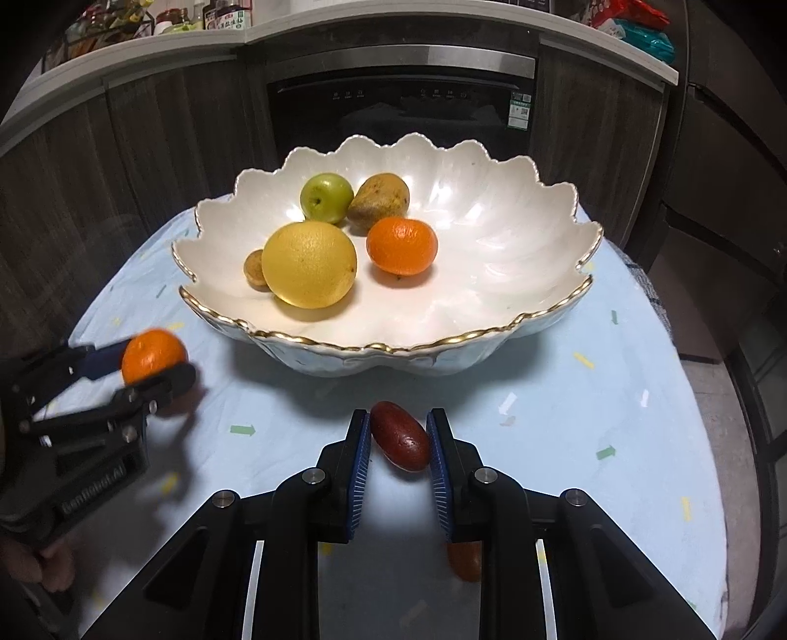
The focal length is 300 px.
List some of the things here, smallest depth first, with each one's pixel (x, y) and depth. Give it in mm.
- reddish brown fruit: [465, 559]; 92 mm
- reddish brown fruit: [402, 439]; 106 mm
- white scalloped bowl: [513, 247]; 219 mm
- brown pear: [381, 195]; 232 mm
- green apple: [327, 197]; 234 mm

